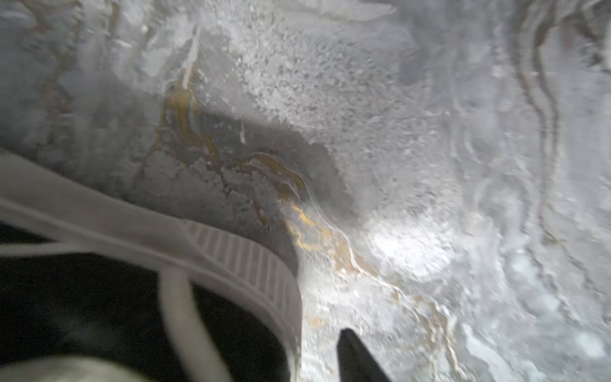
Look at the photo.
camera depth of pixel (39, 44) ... 8.8 cm
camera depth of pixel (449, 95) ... 12.7 cm
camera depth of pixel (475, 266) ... 15.9 cm
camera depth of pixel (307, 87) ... 11.3 cm
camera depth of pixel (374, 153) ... 12.7 cm
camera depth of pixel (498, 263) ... 16.1 cm
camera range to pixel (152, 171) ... 10.9 cm
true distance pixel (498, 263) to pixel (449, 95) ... 9.8 cm
